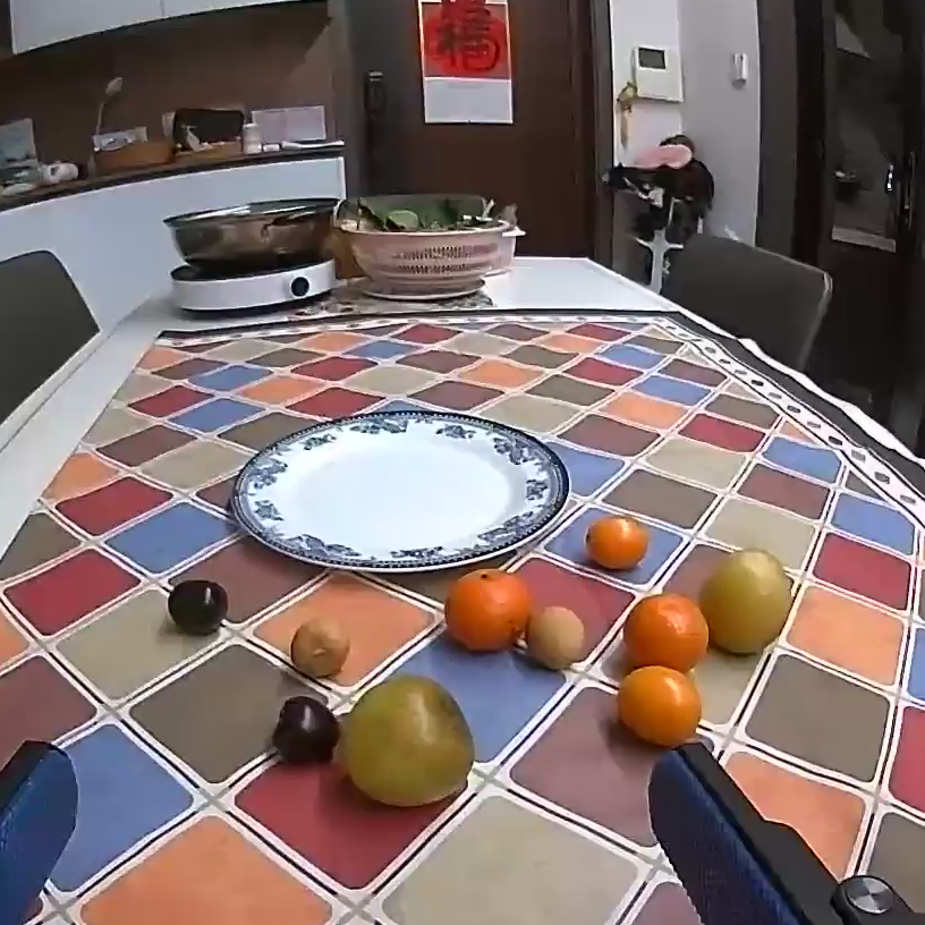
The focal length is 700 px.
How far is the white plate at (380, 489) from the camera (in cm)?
45.5
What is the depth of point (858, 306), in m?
1.746
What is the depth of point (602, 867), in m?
0.222
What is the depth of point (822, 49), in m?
1.303
